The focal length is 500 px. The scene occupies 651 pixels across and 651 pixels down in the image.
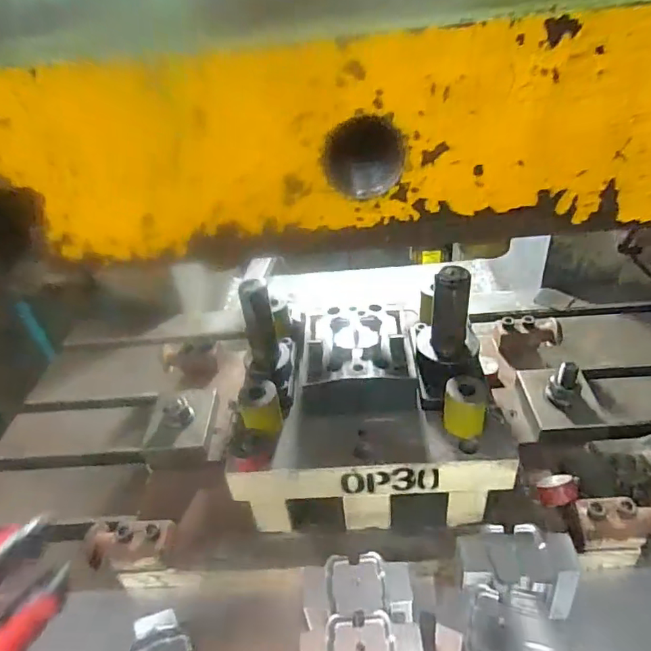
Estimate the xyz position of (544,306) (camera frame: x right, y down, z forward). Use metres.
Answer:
(0.380, -0.034, 0.875)

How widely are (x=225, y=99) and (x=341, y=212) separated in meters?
0.060

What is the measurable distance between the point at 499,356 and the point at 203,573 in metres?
0.492

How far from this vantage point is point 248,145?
0.190 metres

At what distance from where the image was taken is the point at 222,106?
18.3 centimetres

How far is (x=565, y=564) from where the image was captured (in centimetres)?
45.5

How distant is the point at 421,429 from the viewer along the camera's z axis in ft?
1.693

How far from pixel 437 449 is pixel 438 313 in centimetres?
14.0

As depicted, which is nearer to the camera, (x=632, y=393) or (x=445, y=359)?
(x=445, y=359)

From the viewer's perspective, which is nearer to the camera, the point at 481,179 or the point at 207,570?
the point at 481,179

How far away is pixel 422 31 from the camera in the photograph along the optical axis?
165mm

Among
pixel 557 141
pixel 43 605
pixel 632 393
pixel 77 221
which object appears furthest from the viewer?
pixel 632 393

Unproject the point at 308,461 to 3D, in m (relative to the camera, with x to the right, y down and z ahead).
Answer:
(-0.018, 0.137, 0.509)

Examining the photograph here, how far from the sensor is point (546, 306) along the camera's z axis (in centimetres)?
87.3

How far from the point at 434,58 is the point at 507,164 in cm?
4.9

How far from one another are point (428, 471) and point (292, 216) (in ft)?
1.204

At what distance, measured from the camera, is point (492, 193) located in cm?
19.9

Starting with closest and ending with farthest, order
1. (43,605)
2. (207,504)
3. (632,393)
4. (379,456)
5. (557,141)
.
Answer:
(557,141)
(43,605)
(379,456)
(207,504)
(632,393)

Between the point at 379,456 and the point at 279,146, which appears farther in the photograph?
the point at 379,456

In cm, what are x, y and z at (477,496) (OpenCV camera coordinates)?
(15.5, 17.5, 51.6)

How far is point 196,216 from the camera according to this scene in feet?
0.676

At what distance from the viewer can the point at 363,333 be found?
0.566m
